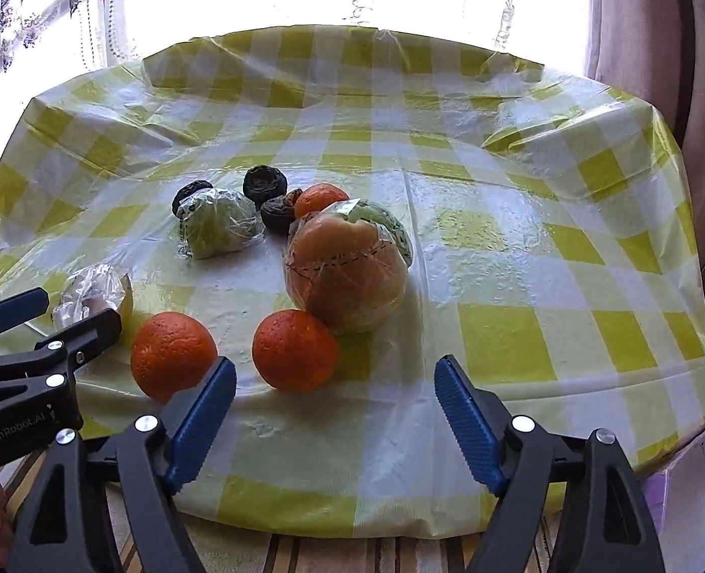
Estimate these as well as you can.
<question>I'm trying to tell which is farther from the camera, the surface at (x=134, y=266) or the surface at (x=372, y=240).</question>
<answer>The surface at (x=134, y=266)</answer>
<question>What's the camera's distance to the surface at (x=531, y=142)?</question>
<answer>About 0.347 m</answer>
<question>Is the surface at (x=245, y=364) less than 0.3 m out from the lens?</question>
<answer>Yep</answer>
<question>Does the camera see the surface at (x=561, y=199) from a shorter distance than the surface at (x=295, y=250)?</question>
<answer>Nope</answer>
<question>Quick sanity check: the surface at (x=349, y=308) more than 0.058 m out from the camera?</question>
<answer>Yep</answer>
